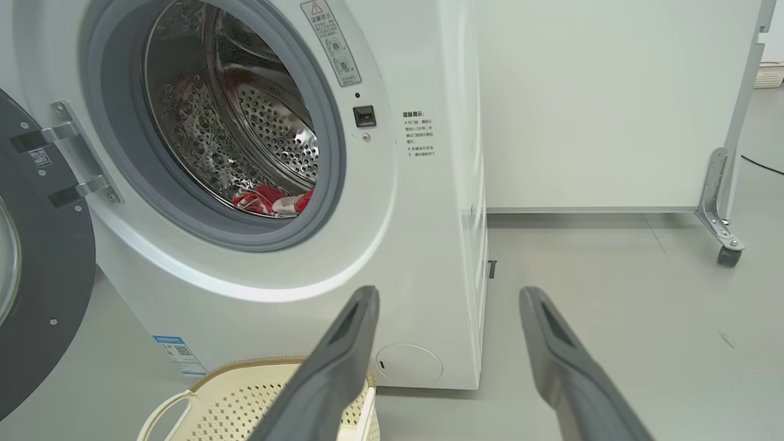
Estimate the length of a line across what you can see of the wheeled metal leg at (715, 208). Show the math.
Physical span ~ 24.0 cm
Endpoints: (708, 165), (726, 265)
Apparent span = sqrt((726 - 708)**2 + (265 - 165)**2) = 102 px
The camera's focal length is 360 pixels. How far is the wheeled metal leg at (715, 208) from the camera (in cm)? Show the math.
Distance from the camera = focal length * physical span / apparent span = 360 * 24.0 / 102 = 84.7 cm
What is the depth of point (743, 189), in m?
1.094
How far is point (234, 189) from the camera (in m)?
0.563
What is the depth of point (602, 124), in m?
0.831
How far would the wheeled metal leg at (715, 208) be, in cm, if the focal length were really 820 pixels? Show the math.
Distance from the camera = focal length * physical span / apparent span = 820 * 24.0 / 102 = 192.9 cm
